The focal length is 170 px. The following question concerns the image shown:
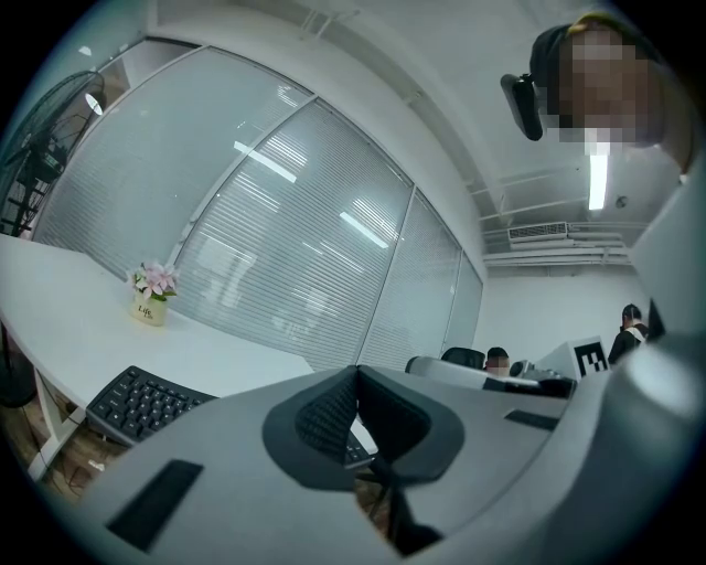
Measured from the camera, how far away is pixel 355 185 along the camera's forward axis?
0.98 meters

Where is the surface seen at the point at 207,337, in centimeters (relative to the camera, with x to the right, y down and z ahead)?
(-50.5, 18.7, 45.8)

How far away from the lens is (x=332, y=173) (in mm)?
893

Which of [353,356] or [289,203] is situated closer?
[289,203]

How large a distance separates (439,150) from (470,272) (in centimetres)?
166.2

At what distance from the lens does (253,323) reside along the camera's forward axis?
0.67 m

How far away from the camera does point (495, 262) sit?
2.26 meters

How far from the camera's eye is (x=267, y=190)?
2.275 feet

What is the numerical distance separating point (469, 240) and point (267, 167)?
2402mm

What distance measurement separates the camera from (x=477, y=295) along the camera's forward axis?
219.2 cm

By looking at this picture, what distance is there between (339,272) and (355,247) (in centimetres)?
18.7

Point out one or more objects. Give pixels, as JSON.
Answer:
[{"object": "keyboard", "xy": [137, 403]}]

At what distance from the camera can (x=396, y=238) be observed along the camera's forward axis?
117.8 cm

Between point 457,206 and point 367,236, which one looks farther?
point 457,206

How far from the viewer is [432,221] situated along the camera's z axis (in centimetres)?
148.1

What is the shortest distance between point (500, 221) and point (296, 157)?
3.12 m

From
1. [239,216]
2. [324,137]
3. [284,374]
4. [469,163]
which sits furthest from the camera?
[469,163]

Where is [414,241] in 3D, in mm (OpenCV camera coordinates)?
(496, -347, 1296)
